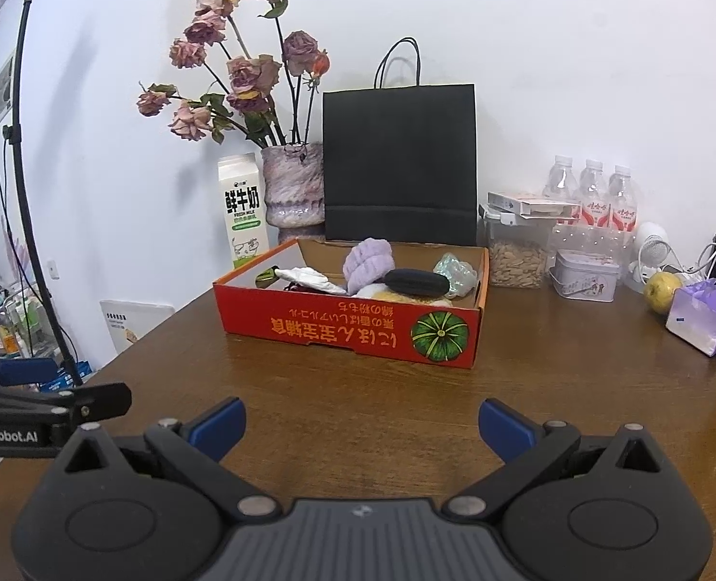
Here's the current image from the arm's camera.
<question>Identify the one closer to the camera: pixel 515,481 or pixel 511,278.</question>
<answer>Pixel 515,481.</answer>
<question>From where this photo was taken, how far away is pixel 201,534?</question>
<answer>0.042 m.</answer>
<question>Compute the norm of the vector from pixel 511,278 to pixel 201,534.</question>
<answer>0.576 m.</answer>
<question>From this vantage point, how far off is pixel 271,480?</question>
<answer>0.236 m.</answer>
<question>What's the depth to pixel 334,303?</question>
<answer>0.376 m.</answer>
